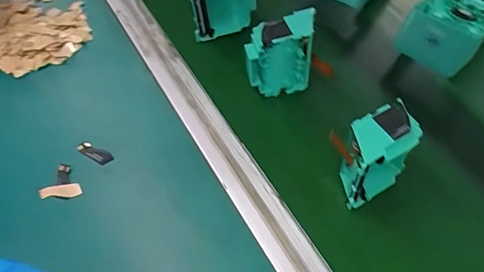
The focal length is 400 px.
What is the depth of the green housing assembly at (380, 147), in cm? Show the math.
Endpoints: (339, 177), (419, 124)
True size ~ 8.5 cm
Size in pixels = sqrt((419 - 339)**2 + (177 - 124)**2) = 96 px
Distance = focal length * true size / size in pixels = 400 * 8.5 / 96 = 35.4 cm
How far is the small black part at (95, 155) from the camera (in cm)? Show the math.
Endpoints: (79, 144), (110, 162)
True size ~ 3.5 cm
Size in pixels = sqrt((110 - 79)**2 + (162 - 144)**2) = 36 px
Distance = focal length * true size / size in pixels = 400 * 3.5 / 36 = 38.9 cm
